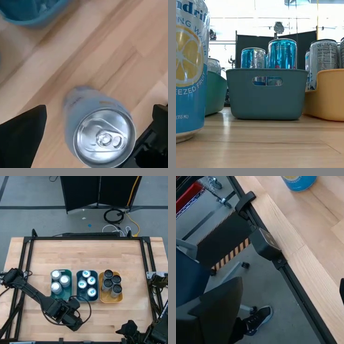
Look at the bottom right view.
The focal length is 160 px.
gripper lateral delta to the black frame rail at (292, 282) = right 0.017 metres
the black frame rail at (292, 282) z distance from camera = 0.284 metres
